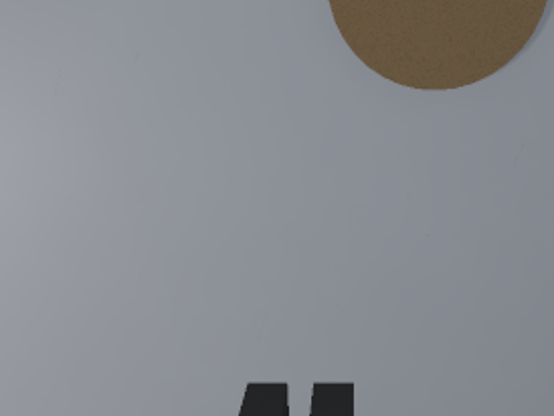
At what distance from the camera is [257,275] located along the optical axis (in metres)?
0.327

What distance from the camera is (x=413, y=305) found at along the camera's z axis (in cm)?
31.9

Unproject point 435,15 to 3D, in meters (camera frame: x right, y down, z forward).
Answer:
(0.071, -0.085, 0.269)

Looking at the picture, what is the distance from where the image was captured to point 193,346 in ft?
1.135

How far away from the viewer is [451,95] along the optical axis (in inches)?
11.15

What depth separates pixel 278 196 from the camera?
312 millimetres

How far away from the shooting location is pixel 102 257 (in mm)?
337

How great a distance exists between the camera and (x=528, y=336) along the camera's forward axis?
0.315 m

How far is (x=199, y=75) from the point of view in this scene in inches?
11.77

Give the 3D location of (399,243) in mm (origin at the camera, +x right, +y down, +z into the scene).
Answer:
(62, 18, 310)

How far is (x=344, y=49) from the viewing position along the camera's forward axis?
28.4 centimetres
